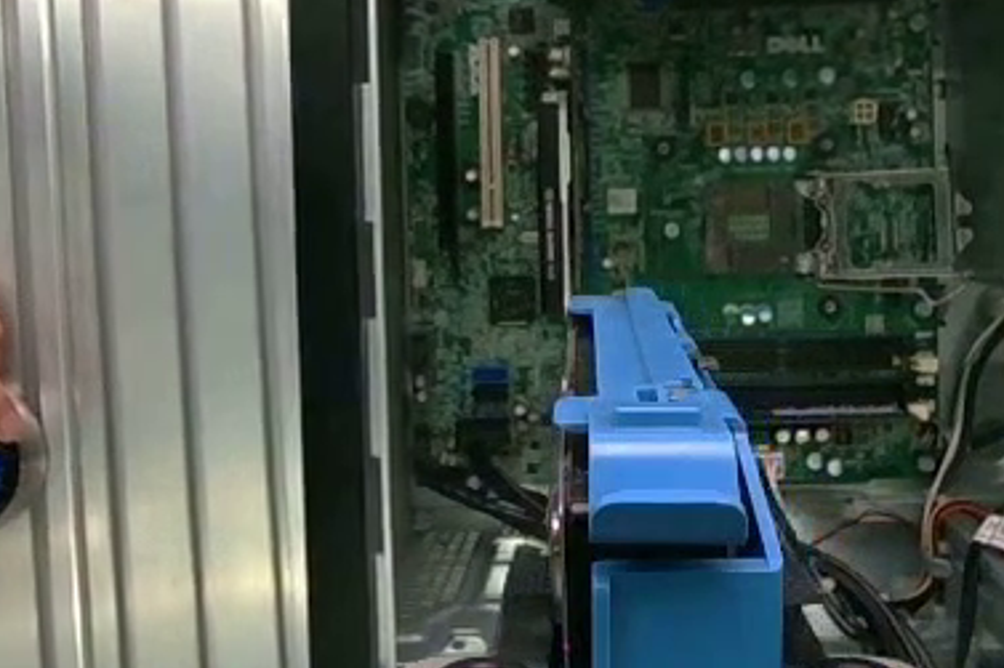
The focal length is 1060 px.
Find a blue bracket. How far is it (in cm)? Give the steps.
Pixel: (685, 613)
Edge pixels: (598, 556), (779, 537)
Size in the image = sqrt((779 - 598)**2 + (556 - 537)**2) = 182 px
True size ~ 2.1 cm
Distance from the camera = focal length * true size / size in the image = 1060 * 2.1 / 182 = 12.2 cm
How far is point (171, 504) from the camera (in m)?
0.52
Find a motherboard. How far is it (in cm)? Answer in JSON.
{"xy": [733, 155], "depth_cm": 48.5}
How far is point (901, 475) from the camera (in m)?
0.49
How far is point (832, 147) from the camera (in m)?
0.48
